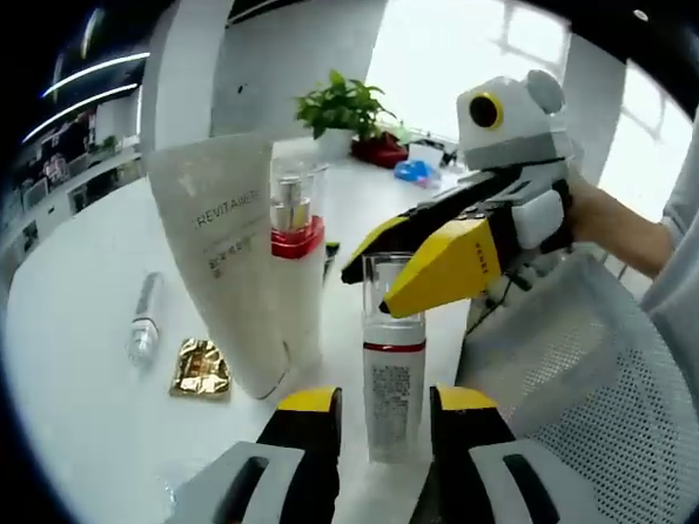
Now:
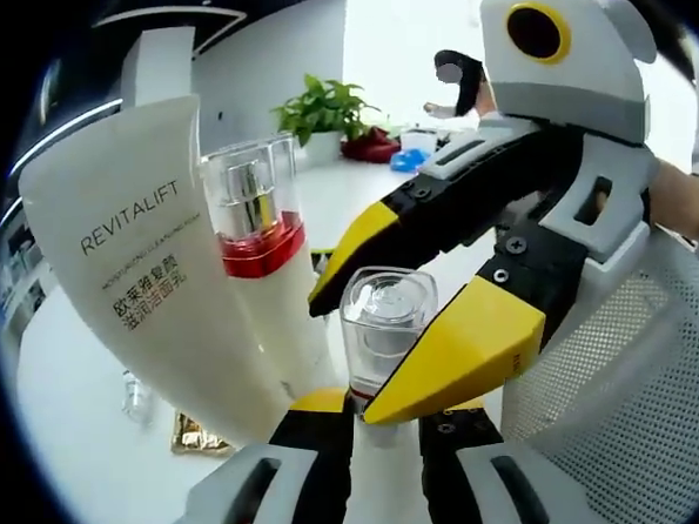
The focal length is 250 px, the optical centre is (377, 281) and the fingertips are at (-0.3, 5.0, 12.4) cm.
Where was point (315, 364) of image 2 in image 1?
[307, 332]
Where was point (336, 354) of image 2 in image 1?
[325, 326]
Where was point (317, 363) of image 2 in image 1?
[308, 332]
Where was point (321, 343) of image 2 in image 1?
[314, 317]
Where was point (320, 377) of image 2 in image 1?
[308, 345]
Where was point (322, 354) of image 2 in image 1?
[313, 325]
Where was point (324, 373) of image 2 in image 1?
[312, 341]
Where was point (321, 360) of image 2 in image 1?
[311, 330]
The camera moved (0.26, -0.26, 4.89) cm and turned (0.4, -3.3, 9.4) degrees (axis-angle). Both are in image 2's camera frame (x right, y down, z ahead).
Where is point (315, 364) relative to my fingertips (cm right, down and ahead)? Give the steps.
In image 1: (307, 332)
Lens distortion: too large to triangulate
Depth by eye ≈ 13.3 cm
Right of the camera ≈ -3.5 cm
Down from the camera ≈ 4.7 cm
From the fingertips = (right, down, depth) - fingertips = (-3.5, 4.7, 13.3) - (-0.3, 5.0, 12.4) = (-3.2, -0.3, 0.9) cm
If I closed now, would that point be between the fingertips? maybe
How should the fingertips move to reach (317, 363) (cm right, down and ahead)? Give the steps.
In image 1: (308, 332)
Lens distortion: too large to triangulate
Depth by eye ≈ 13.5 cm
Right of the camera ≈ -3.4 cm
Down from the camera ≈ 4.7 cm
From the fingertips = (right, down, depth) - fingertips = (-3.4, 4.7, 13.5) - (-0.3, 5.0, 12.4) = (-3.1, -0.3, 1.1) cm
If I closed now, would that point be between the fingertips? maybe
